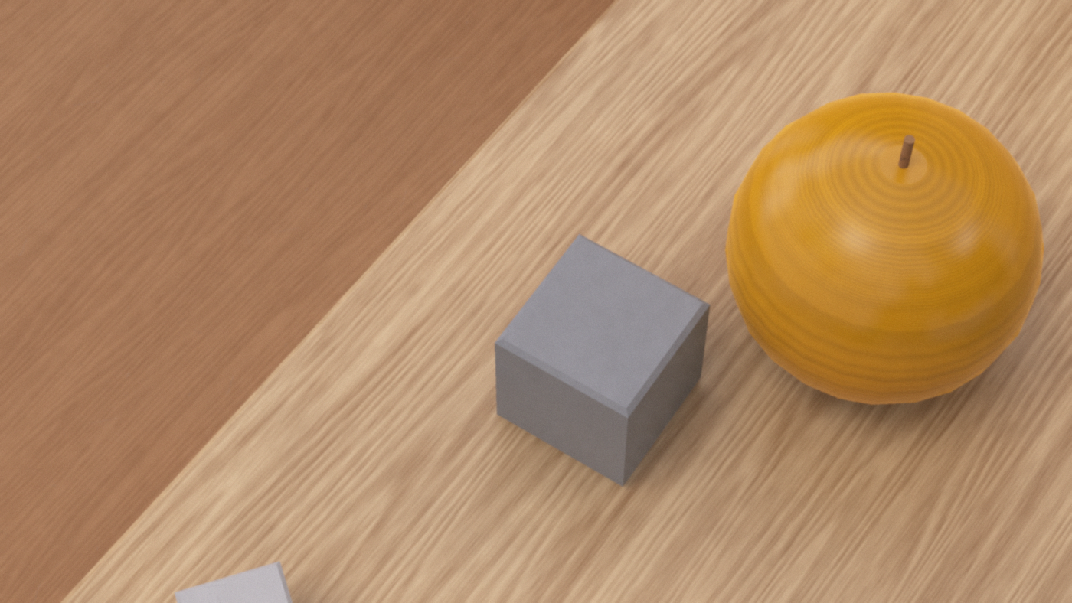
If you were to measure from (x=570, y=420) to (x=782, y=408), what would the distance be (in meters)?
0.06

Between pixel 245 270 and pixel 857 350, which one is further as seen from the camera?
pixel 245 270

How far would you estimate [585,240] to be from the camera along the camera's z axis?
21.80 inches

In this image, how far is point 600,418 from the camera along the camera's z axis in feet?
1.76

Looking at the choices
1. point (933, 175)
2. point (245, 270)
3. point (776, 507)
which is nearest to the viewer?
point (933, 175)

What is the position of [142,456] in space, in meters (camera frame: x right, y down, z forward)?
(-0.249, 0.098, 1.385)

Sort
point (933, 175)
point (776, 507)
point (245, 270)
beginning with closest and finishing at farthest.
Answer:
1. point (933, 175)
2. point (776, 507)
3. point (245, 270)

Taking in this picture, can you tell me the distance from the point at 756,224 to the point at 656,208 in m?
0.07

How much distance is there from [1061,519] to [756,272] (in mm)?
103

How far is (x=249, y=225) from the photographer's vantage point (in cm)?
147.9

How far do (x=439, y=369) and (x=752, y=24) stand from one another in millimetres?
147

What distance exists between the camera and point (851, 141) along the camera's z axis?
53.0cm

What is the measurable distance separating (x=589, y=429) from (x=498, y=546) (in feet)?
0.12

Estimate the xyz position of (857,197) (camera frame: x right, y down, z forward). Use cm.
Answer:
(7.7, -2.5, 52.1)

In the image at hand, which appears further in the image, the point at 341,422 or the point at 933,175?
the point at 341,422

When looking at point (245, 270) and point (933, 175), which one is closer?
point (933, 175)

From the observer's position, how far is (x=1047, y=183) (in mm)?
611

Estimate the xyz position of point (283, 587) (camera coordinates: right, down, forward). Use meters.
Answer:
(-0.060, 0.068, 0.517)

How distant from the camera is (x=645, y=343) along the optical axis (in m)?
0.54

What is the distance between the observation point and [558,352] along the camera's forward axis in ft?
1.76

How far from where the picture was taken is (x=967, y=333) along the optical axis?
525 millimetres

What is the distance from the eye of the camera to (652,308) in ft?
1.78

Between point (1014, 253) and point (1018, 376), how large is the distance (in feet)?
0.20
